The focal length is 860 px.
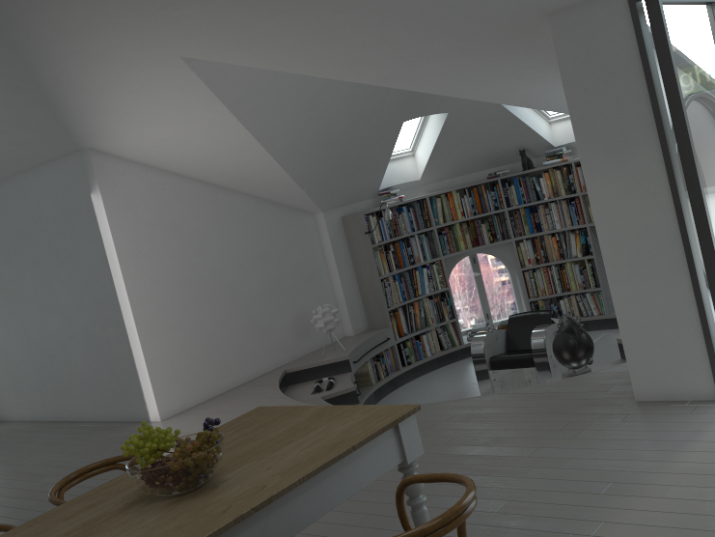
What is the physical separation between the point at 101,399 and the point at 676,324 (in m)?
5.90

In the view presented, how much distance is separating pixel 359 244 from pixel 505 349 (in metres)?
2.22

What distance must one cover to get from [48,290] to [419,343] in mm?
4137

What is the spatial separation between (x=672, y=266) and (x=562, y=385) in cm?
143

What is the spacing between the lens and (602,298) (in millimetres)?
10050

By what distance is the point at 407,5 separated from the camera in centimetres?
504

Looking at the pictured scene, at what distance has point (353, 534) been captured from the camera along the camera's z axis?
448cm

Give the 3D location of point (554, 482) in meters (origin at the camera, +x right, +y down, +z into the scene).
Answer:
(1.02, 1.10, 4.44)

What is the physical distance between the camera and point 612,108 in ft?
16.2

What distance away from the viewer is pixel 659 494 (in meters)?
3.99

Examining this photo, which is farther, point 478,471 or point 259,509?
point 478,471

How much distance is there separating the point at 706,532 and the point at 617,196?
7.06 ft

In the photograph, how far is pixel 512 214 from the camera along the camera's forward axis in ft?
34.8

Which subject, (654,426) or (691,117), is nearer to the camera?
(654,426)

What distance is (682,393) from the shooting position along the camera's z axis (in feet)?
16.7

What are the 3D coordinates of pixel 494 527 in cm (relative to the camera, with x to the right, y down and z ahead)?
(65, 123, 411)

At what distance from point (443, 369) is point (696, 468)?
613 centimetres

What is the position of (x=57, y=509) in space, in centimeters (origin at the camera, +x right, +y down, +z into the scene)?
(-115, 92, 343)

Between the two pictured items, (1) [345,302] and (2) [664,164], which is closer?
(2) [664,164]

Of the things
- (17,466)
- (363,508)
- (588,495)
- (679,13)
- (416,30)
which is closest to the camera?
(588,495)

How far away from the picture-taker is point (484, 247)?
10.4 m

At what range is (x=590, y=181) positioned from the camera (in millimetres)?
5139

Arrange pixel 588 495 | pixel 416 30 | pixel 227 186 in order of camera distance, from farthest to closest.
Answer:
pixel 227 186, pixel 416 30, pixel 588 495
